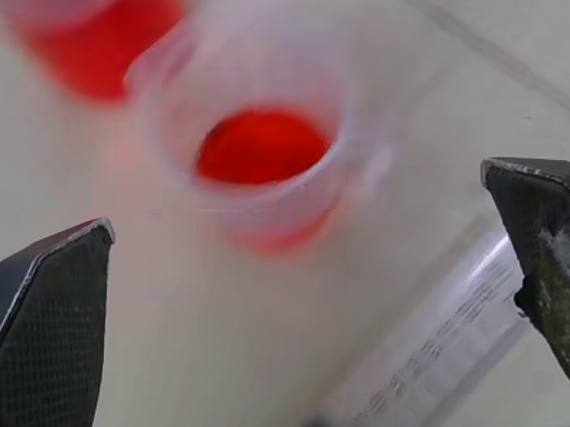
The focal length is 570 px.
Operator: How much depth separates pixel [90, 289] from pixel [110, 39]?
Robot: Approx. 144mm
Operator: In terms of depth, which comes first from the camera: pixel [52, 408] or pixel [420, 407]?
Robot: Pixel [52, 408]
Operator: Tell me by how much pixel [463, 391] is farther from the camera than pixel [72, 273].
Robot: Approx. 140mm
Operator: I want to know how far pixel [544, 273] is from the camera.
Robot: Approx. 86mm
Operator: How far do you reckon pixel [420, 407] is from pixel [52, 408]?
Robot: Approx. 178mm
